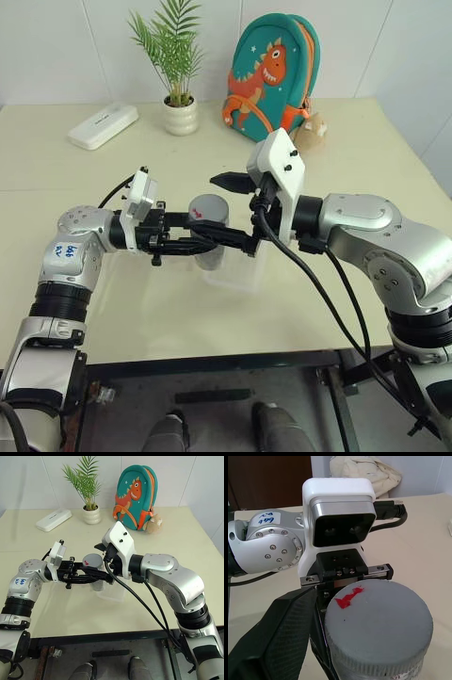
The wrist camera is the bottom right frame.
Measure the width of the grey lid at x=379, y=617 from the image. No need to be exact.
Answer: Somewhere near 5 cm.
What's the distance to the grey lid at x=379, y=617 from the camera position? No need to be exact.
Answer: Roughly 9 cm.
